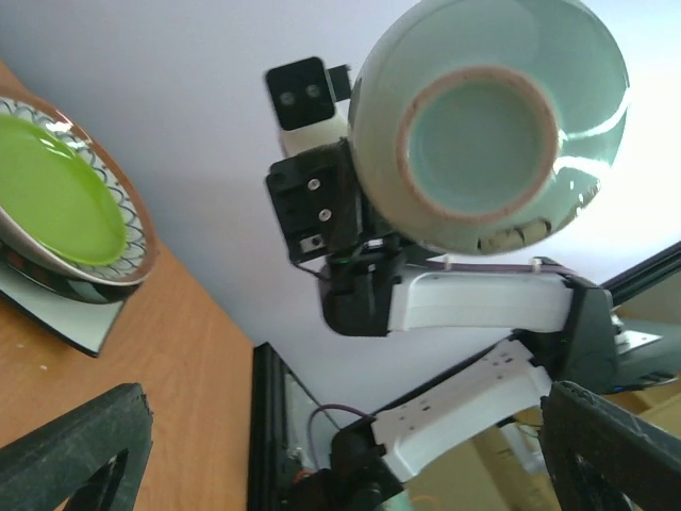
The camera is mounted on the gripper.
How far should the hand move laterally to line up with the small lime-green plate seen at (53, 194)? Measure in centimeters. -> left 25.9 centimeters
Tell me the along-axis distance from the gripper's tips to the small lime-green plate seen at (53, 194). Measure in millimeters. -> 284 millimeters
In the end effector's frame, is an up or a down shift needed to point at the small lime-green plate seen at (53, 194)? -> down
